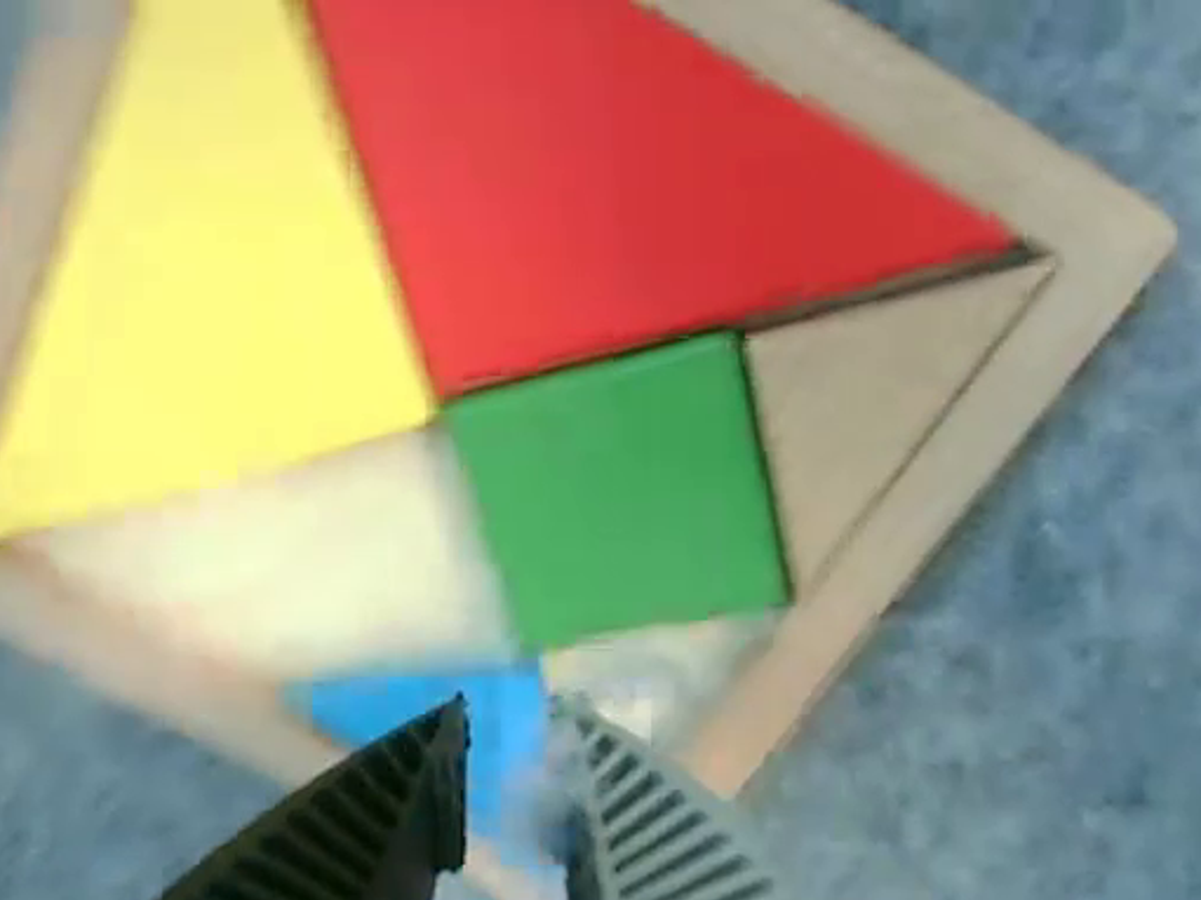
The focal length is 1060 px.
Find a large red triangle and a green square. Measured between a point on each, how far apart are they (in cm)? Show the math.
Large red triangle: pixel (616, 163), depth ~ 11.7 cm
Green square: pixel (616, 482), depth ~ 13.0 cm
Gap in the image plane ~ 3.4 cm
Depth gap = 13.0 - 11.7 = 1.3 cm
Total distance = sqrt(gap in the image plane**2 + depth gap**2) = sqrt(3.4**2 + 1.3**2) = 3.6 cm
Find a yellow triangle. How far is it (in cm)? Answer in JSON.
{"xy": [208, 283], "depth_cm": 12.6}
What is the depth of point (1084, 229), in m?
0.115
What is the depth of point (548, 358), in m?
0.126
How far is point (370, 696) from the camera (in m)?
0.151
